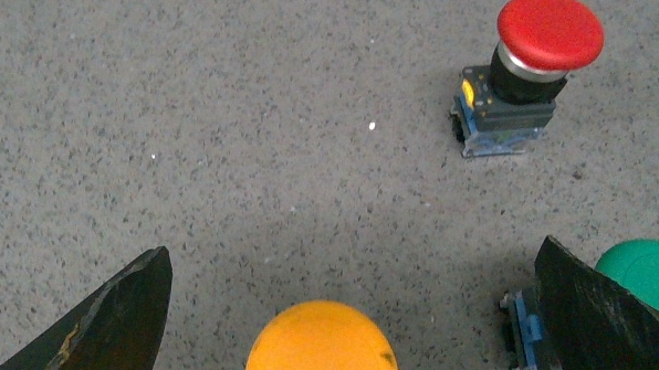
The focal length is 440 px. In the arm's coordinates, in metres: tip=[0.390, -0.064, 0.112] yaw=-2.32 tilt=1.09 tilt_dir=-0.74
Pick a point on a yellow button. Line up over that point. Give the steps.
Yellow button: pixel (321, 367)
Where the gripper would land: (324, 337)
Offset right in the image ≈ -0.005 m
Offset up in the image ≈ -0.021 m
Image right, in the arm's axes = (cos(yaw), sin(yaw)) = (cos(-2.32), sin(-2.32)) = (-0.681, -0.732)
Image up, in the arm's axes = (-sin(yaw), cos(yaw)) = (0.732, -0.681)
Move = offset right · image right + offset up · image up = -0.005 · (-0.681, -0.732) + (-0.021) · (0.732, -0.681) = (-0.012, 0.018) m
Goal = tip + move = (0.390, -0.064) + (-0.012, 0.018) = (0.378, -0.046) m
Distance to move = √((-0.012)² + 0.018²) = 0.022 m
Lined up before the move (within 0.02 m)? 0.022 ≥ 0.02, so no
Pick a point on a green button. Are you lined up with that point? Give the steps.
Green button: pixel (630, 263)
Where the gripper would land: (324, 337)
Offset right in the image ≈ 0.082 m
Offset up in the image ≈ 0.006 m
Image right, in the arm's axes = (cos(yaw), sin(yaw)) = (cos(-2.32), sin(-2.32)) = (-0.681, -0.732)
Image up, in the arm's axes = (-sin(yaw), cos(yaw)) = (0.732, -0.681)
Move = offset right · image right + offset up · image up = 0.082 · (-0.681, -0.732) + 0.006 · (0.732, -0.681) = (-0.051, -0.064) m
Goal = tip + move = (0.390, -0.064) + (-0.051, -0.064) = (0.339, -0.128) m
Distance to move = √((-0.051)² + (-0.064)²) = 0.082 m
Lined up (within 0.02 m)? 0.082 ≥ 0.02, so no
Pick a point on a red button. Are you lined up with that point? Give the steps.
Red button: pixel (550, 30)
Where the gripper would land: (324, 337)
Offset right in the image ≈ 0.081 m
Offset up in the image ≈ 0.095 m
Image right, in the arm's axes = (cos(yaw), sin(yaw)) = (cos(-2.32), sin(-2.32)) = (-0.681, -0.732)
Image up, in the arm's axes = (-sin(yaw), cos(yaw)) = (0.732, -0.681)
Move = offset right · image right + offset up · image up = 0.081 · (-0.681, -0.732) + 0.095 · (0.732, -0.681) = (0.014, -0.124) m
Goal = tip + move = (0.390, -0.064) + (0.014, -0.124) = (0.404, -0.188) m
Distance to move = √(0.014² + (-0.124)²) = 0.125 m
Lined up (within 0.02 m)? 0.125 ≥ 0.02, so no
